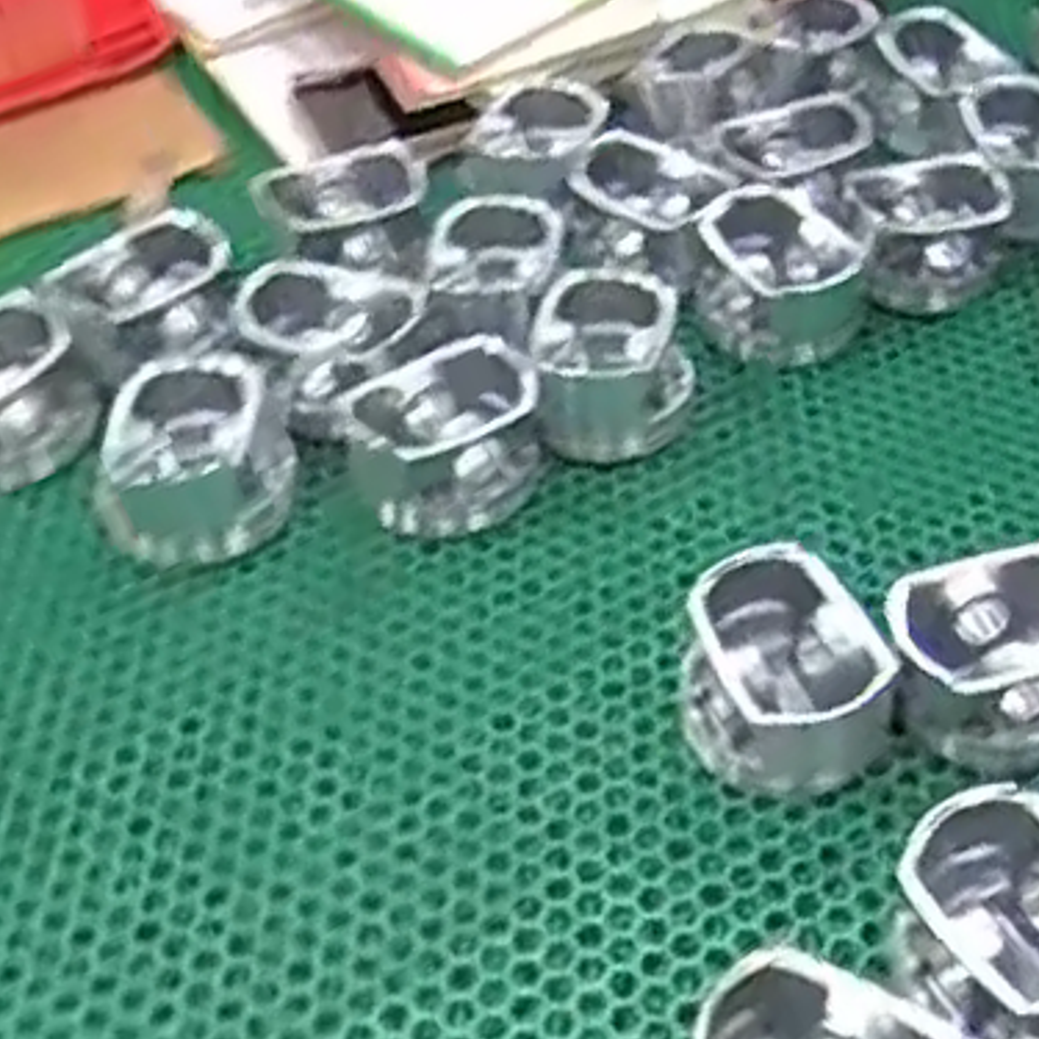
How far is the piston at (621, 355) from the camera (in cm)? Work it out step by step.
Edge pixels: (608, 267), (608, 466)
True size ≈ 8.4 cm
Size in pixels = 466 - 267 = 199 px
Focal length ≈ 1600 px
Depth = focal length × true size / size in pixels = 1600 × 8.4 / 199 = 67.5 cm
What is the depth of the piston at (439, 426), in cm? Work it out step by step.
Edge pixels: (336, 440), (543, 440)
True size ≈ 8.4 cm
Size in pixels = 543 - 336 = 207 px
Depth = focal length × true size / size in pixels = 1600 × 8.4 / 207 = 64.9 cm
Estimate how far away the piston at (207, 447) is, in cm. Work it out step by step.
Edge pixels: (195, 352), (195, 568)
True size ≈ 8.8 cm
Size in pixels = 568 - 352 = 216 px
Depth = focal length × true size / size in pixels = 1600 × 8.8 / 216 = 65.2 cm
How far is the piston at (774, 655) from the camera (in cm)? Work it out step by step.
Edge pixels: (787, 542), (787, 799)
True size ≈ 9.0 cm
Size in pixels = 799 - 542 = 257 px
Depth = focal length × true size / size in pixels = 1600 × 9.0 / 257 = 56.0 cm
